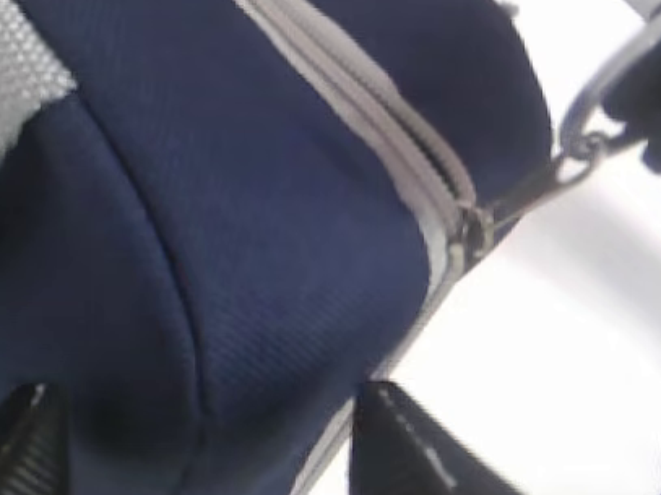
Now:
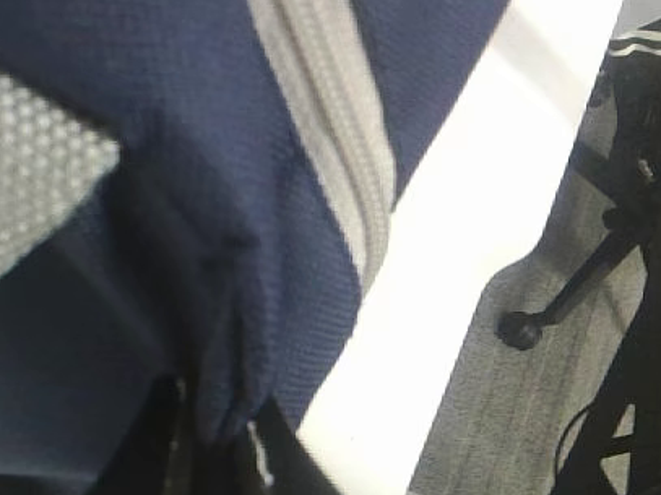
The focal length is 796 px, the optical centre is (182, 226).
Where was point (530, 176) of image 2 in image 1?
[647, 418]
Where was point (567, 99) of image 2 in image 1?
out of view
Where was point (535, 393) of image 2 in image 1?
out of view
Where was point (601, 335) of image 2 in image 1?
out of view
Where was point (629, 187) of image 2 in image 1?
out of view
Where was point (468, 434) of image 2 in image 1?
out of view
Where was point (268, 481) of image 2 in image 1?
on the gripper
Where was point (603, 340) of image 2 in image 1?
out of view
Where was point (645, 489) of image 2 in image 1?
out of view
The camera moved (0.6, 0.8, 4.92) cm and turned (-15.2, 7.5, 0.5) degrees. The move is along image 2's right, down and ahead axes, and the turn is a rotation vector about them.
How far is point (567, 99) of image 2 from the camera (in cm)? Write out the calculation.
Match in image 1: out of view, so can't triangulate
Depth by eye: about 48.9 cm
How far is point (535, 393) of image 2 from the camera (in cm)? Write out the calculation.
Match in image 1: out of view, so can't triangulate
Depth by eye: about 135.5 cm
